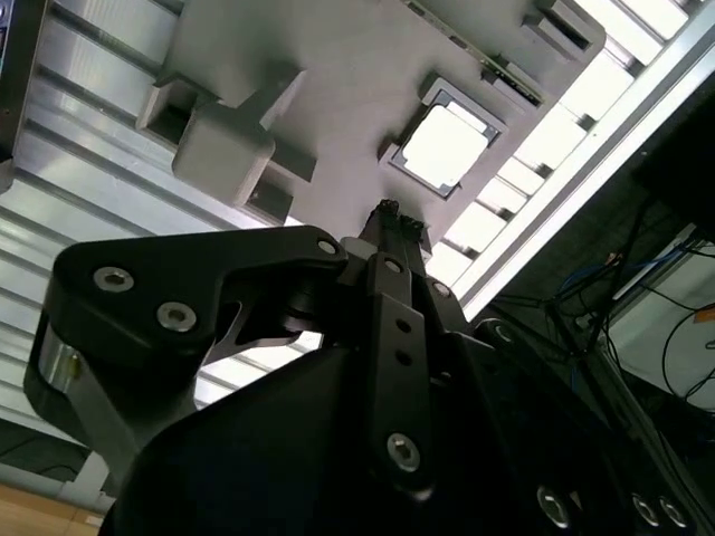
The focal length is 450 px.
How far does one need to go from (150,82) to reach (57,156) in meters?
0.092

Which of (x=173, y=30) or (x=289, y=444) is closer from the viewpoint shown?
(x=289, y=444)

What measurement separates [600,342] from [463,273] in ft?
3.032

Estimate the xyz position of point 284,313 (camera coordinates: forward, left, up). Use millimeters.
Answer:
(110, 18, -12)

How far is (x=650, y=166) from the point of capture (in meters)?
1.141

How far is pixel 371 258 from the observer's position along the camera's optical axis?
0.123m

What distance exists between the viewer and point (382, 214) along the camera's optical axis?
164mm

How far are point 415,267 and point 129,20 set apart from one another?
0.249m

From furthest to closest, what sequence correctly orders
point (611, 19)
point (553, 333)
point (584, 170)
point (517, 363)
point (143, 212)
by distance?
point (553, 333) → point (143, 212) → point (584, 170) → point (611, 19) → point (517, 363)

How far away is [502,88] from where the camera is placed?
0.829ft

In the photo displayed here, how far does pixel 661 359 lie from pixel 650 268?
0.478 metres

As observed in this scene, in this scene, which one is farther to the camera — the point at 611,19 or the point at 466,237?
the point at 466,237

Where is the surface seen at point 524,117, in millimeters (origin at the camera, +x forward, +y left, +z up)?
(283, -108, 95)

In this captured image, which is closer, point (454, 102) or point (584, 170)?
point (454, 102)

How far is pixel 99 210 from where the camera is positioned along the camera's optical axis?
0.332 meters

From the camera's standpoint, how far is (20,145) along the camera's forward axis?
0.303 m

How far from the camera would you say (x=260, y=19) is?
0.256 metres

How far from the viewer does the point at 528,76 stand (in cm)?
27.0

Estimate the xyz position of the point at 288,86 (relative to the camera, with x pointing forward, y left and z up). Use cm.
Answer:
(22.9, 3.5, 9.3)

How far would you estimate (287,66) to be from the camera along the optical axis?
269mm

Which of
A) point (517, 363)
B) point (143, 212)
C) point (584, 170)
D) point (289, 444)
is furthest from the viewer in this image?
point (143, 212)

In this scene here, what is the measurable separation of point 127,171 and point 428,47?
0.222 metres

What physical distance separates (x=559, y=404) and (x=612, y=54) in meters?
0.262
